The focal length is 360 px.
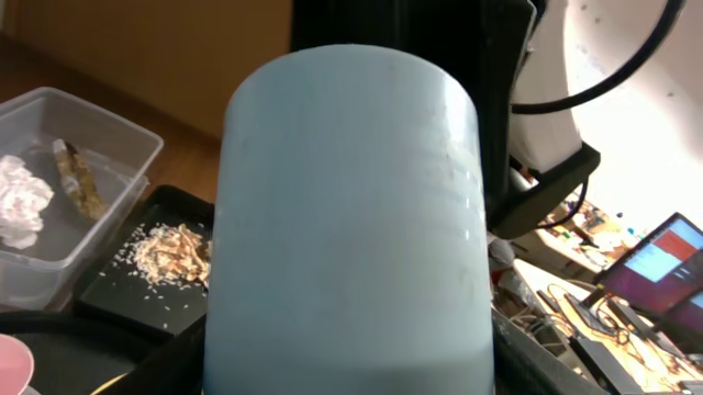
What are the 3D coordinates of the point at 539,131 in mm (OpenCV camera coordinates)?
(174, -62, 328)

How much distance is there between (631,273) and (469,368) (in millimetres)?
1611

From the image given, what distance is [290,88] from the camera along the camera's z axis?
0.231ft

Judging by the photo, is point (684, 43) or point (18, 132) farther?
point (684, 43)

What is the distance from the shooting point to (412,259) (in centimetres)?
6.2

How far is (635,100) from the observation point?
8.362 ft

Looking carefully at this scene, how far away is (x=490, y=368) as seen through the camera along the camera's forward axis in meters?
0.072

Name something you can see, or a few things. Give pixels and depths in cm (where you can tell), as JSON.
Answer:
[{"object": "tissue", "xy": [20, 203], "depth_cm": 43.3}, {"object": "clear tub", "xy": [122, 132]}]

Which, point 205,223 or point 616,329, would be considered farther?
point 616,329

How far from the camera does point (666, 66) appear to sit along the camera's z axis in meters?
2.417

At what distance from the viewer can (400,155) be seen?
67 mm

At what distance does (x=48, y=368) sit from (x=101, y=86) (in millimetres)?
662

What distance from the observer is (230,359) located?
65 millimetres

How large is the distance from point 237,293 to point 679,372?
2.068 meters

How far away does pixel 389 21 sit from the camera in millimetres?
112

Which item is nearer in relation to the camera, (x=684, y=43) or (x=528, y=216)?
(x=528, y=216)

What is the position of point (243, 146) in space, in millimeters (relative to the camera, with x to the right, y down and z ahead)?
(-22, -11, 73)

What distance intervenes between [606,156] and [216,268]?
342.8 centimetres
